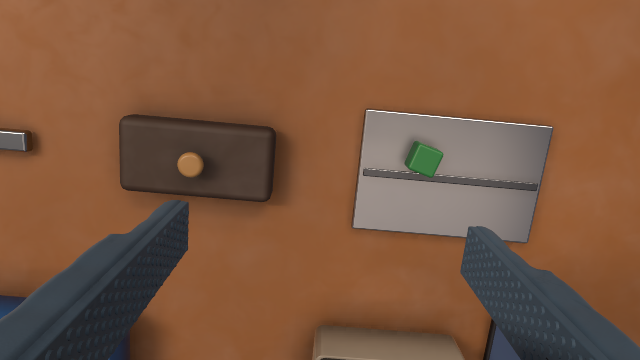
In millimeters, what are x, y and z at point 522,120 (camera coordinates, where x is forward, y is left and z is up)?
(419, -192, 56)

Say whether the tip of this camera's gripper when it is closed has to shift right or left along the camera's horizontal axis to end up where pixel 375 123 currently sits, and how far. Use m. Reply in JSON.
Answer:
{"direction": "right", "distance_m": 0.048}

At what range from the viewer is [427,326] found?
0.472m

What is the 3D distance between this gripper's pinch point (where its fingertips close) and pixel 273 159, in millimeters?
209

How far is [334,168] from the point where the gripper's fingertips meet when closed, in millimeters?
226

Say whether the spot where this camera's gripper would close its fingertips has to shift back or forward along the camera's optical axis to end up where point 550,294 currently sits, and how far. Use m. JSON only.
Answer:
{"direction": "back", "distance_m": 0.065}

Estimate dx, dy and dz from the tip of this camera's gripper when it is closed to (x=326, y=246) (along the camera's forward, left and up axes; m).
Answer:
(0.242, -0.003, -0.041)

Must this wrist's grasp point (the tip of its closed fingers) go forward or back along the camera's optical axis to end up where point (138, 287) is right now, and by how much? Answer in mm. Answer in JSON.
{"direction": "back", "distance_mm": 59}

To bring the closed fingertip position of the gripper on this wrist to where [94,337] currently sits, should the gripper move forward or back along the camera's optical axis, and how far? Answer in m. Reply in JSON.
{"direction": "back", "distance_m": 0.088}

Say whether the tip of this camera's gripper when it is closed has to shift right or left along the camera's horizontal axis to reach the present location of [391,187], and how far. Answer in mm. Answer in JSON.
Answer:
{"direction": "right", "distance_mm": 66}

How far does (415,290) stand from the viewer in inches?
18.18

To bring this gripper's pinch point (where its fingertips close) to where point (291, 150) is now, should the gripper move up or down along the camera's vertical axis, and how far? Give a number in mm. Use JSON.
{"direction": "up", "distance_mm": 55}

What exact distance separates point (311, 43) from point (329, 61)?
0.075ft

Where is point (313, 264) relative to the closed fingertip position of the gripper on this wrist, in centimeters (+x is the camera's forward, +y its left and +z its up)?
(24.7, 1.0, -6.0)

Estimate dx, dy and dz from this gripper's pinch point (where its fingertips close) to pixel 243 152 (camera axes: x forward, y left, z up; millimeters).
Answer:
(189, 72, 52)

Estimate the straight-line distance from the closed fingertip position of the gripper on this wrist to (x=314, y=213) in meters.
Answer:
0.234

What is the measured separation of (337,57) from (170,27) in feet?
0.500

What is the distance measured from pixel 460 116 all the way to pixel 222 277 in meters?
0.286

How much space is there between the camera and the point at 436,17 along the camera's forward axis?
1.298 feet

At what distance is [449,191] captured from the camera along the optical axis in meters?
0.429
